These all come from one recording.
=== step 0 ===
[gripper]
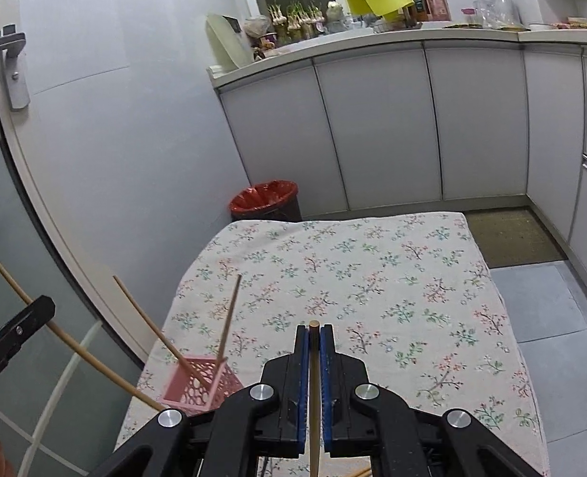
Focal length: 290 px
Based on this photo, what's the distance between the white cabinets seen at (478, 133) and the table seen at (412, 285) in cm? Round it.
82 cm
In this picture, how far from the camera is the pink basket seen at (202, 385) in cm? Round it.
35 cm
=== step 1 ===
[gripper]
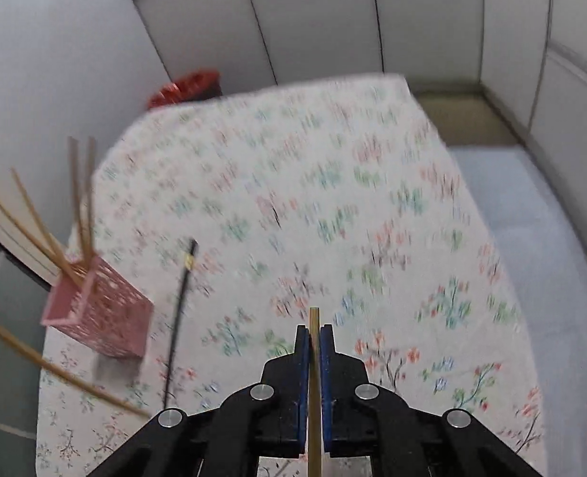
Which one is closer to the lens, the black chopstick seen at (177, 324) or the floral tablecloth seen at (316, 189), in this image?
The black chopstick
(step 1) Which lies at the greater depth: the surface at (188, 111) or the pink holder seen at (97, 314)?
The surface at (188, 111)
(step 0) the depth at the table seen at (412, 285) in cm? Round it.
46 cm
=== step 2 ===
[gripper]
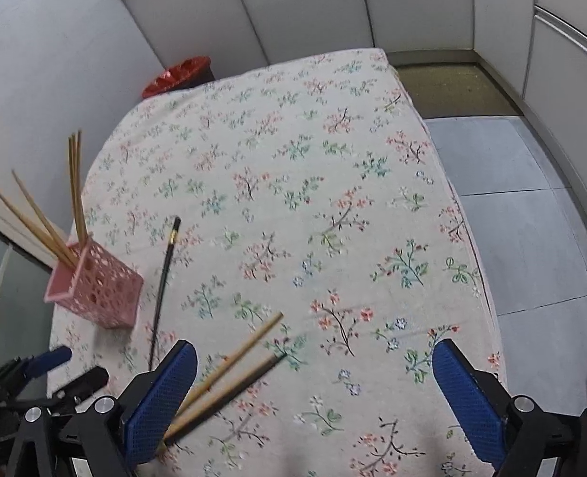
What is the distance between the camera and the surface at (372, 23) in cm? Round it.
81 cm
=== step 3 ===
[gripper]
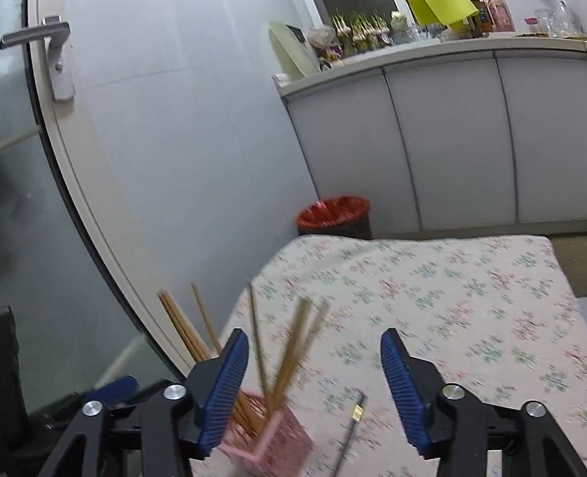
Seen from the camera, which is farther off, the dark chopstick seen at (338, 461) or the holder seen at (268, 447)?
The dark chopstick
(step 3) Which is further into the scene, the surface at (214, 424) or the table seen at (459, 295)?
The table seen at (459, 295)
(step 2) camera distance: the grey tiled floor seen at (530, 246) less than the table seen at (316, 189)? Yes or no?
No
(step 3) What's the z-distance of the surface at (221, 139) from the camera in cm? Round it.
77 cm
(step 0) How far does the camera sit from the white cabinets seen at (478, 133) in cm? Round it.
89 cm
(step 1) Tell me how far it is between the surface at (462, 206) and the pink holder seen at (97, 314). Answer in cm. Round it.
38 cm
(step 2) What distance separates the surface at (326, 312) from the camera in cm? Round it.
24 cm
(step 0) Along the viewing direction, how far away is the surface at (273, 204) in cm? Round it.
96 cm
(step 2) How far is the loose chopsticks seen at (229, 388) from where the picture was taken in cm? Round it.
23 cm
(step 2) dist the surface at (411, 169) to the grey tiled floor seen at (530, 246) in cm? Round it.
44 cm
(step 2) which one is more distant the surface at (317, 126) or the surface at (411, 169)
The surface at (317, 126)
